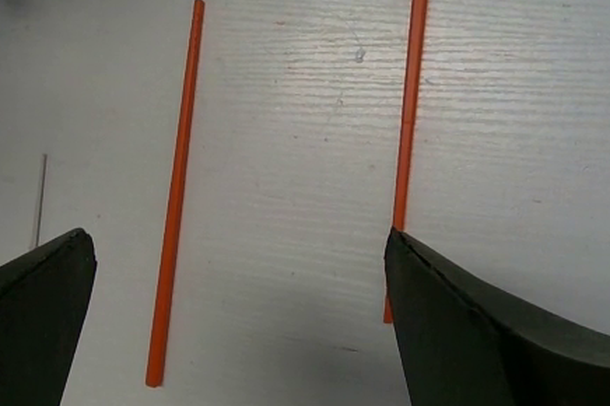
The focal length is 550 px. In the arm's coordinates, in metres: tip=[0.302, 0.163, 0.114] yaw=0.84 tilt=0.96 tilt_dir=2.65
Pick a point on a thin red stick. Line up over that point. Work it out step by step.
Thin red stick: pixel (179, 171)
Spot straight below the gripper: (321, 228)
Gap right in the picture ≈ -0.069 m
Gap up in the picture ≈ 0.026 m
Picture right, in the arm's axes = (cos(yaw), sin(yaw)) = (cos(0.84), sin(0.84)) = (0.667, 0.745)
Picture up, in the arm's axes = (-sin(yaw), cos(yaw)) = (-0.745, 0.667)
Move = gap right × picture right + gap up × picture up = -0.069 × (0.667, 0.745) + 0.026 × (-0.745, 0.667) = (-0.065, -0.034) m
Target = tip + move = (0.302, 0.163) + (-0.065, -0.034) = (0.237, 0.129) m
Distance to move = √((-0.065)² + (-0.034)²) = 0.073 m
Lined up before moving (within 0.02 m)? 0.073 ≥ 0.02, so no
